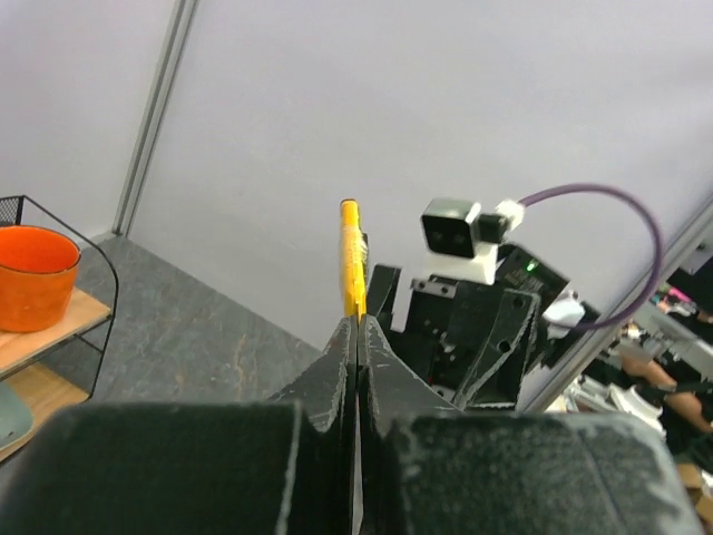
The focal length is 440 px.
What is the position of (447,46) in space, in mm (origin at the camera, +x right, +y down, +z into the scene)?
(148, -391, 761)

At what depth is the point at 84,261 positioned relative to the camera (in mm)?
850

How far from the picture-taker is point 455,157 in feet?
2.688

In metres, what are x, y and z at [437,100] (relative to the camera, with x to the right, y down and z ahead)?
(0.135, -0.306, 0.793)

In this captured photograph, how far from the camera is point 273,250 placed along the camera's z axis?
958 millimetres

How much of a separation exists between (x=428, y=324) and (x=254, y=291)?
70.7cm

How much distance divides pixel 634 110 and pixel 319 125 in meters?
0.560

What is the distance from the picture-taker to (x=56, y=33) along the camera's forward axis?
2.043 feet

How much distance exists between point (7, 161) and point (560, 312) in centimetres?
82.9

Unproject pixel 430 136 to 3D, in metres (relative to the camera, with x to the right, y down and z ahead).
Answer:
(0.126, -0.247, 0.815)

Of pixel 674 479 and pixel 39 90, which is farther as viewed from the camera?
pixel 39 90

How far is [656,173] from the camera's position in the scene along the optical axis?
76.5 centimetres

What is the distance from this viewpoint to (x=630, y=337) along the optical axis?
105.2 cm

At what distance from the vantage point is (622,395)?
4.856 feet

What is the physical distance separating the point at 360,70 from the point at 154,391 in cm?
65.6

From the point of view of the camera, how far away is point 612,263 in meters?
0.832

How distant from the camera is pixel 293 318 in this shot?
1.002m

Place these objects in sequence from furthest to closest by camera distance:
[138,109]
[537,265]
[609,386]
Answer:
[609,386], [138,109], [537,265]

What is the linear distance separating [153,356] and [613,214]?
0.860m

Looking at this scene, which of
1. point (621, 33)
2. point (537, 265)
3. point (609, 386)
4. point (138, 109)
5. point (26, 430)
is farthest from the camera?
point (609, 386)

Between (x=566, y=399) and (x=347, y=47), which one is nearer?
(x=347, y=47)

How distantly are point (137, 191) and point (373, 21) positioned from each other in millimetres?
617

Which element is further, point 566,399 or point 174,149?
point 566,399
